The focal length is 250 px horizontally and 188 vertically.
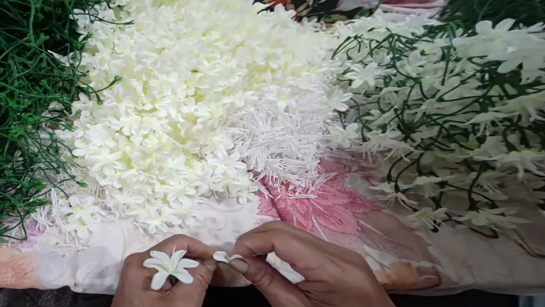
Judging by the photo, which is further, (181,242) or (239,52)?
(239,52)

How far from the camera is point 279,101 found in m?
0.273

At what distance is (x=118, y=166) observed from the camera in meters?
0.197

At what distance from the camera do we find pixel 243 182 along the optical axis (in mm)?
257

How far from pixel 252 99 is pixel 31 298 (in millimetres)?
1120

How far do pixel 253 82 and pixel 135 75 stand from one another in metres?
0.120

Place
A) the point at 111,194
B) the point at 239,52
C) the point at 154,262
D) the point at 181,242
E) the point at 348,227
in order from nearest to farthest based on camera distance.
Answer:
the point at 154,262 < the point at 181,242 < the point at 111,194 < the point at 239,52 < the point at 348,227

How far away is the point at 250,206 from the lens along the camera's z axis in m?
0.270

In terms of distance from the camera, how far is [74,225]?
6.96 inches

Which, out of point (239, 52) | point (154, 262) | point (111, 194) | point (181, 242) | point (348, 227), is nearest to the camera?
point (154, 262)

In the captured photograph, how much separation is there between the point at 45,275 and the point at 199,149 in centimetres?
21.1

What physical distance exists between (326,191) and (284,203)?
0.176 feet

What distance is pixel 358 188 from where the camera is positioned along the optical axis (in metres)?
0.335

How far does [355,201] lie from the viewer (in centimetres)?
32.0

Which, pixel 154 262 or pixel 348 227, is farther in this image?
pixel 348 227

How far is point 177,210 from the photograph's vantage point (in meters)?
0.221

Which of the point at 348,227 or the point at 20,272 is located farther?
the point at 348,227

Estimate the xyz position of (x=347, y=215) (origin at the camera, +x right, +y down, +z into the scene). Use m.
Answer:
(0.067, 0.082, 0.306)

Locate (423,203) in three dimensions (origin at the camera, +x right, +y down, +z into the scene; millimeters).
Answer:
(136, 68, 348)

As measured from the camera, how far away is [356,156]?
36.2 centimetres

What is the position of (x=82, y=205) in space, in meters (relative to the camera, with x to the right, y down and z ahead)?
(-0.163, 0.063, 0.184)

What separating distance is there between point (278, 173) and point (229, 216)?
0.078m

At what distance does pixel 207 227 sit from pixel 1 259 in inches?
7.71
